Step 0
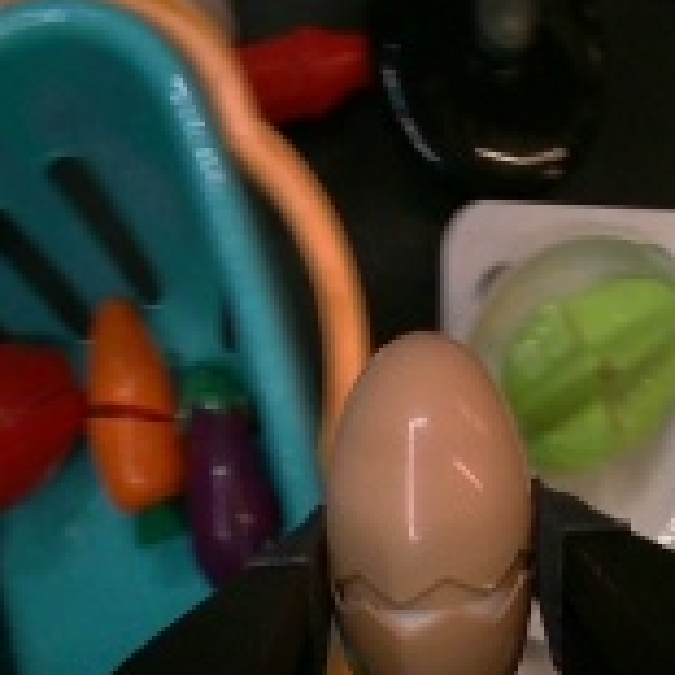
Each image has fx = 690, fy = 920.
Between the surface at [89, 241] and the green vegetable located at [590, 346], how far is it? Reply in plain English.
distance from the green vegetable located at [590, 346] to the surface at [89, 241] is roughly 19.7 cm
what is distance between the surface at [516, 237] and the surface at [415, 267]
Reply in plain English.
The distance from the surface at [516, 237] to the surface at [415, 267] is 5.4 cm.
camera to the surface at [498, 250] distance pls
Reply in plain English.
The distance between the lens and the surface at [498, 250] is 28.7 cm.
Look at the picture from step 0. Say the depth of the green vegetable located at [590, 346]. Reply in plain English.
The green vegetable located at [590, 346] appears at a camera distance of 23.8 cm.
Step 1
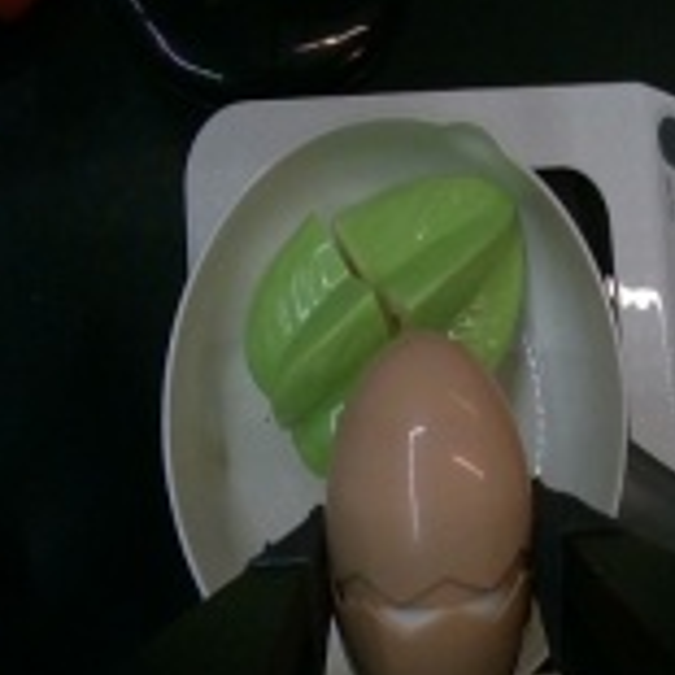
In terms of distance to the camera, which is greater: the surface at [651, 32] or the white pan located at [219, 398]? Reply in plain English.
Of the pair the surface at [651, 32] and the white pan located at [219, 398], the one farther out is the surface at [651, 32].
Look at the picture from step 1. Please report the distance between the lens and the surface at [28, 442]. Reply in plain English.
The distance from the camera to the surface at [28, 442] is 23.9 cm.
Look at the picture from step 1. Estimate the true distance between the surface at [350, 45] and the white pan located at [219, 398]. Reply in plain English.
Measured in 3D, the distance from the surface at [350, 45] to the white pan located at [219, 398] is 11.5 cm.
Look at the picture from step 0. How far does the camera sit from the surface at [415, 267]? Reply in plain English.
Measured from the camera, the surface at [415, 267] is 32.5 cm away.
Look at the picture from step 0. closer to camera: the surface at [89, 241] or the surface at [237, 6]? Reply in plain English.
Of the surface at [89, 241] and the surface at [237, 6], the shallower in depth is the surface at [89, 241].
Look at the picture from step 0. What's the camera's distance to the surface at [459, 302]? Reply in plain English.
The range from the camera to the surface at [459, 302] is 28.4 cm.
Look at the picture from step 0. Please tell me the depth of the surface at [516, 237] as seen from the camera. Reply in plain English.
Along the camera's viewing axis, the surface at [516, 237] is 28.8 cm out.
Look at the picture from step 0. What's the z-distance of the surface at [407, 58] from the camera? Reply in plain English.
Looking through the camera, the surface at [407, 58] is about 32.6 cm away.
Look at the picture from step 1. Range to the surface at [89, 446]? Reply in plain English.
The distance between the camera and the surface at [89, 446] comes out to 23.8 cm.
